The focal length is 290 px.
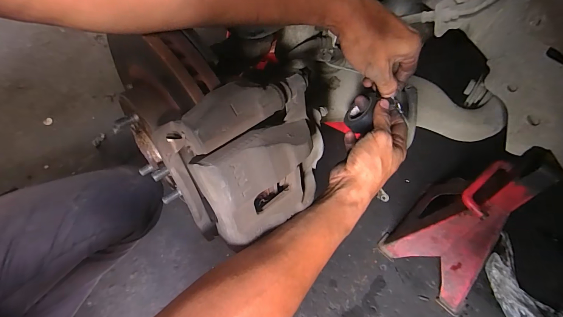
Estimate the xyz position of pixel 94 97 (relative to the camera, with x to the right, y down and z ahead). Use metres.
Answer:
(-0.612, -0.198, 0.962)

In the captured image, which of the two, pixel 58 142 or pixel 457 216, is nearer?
pixel 457 216

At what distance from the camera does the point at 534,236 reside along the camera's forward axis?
0.757 m

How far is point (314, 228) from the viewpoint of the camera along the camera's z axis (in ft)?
0.940

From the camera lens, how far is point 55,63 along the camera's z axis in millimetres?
1047

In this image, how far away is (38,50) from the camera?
3.576ft

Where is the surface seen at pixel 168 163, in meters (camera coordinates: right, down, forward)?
(-0.104, 0.004, 0.270)

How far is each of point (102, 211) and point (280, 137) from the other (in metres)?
0.355

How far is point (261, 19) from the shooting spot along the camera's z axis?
265mm

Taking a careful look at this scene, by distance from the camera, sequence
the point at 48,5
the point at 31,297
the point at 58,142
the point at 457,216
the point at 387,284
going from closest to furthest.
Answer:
1. the point at 48,5
2. the point at 31,297
3. the point at 457,216
4. the point at 387,284
5. the point at 58,142

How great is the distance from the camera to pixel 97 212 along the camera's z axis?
0.453 meters

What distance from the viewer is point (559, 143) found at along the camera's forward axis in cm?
35.9

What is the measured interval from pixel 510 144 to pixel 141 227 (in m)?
0.583

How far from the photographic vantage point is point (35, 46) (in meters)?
1.103

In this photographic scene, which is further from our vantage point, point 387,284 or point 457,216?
point 387,284

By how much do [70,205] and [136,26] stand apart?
1.115ft

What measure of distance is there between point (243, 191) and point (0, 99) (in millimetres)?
1097

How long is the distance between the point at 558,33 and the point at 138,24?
42.9 cm

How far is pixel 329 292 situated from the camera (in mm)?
626

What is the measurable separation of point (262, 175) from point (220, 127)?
0.058 m

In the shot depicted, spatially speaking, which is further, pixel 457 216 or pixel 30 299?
pixel 457 216

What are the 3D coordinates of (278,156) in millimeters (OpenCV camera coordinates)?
(-2, -1, 259)

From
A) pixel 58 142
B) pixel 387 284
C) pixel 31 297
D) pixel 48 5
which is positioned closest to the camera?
pixel 48 5
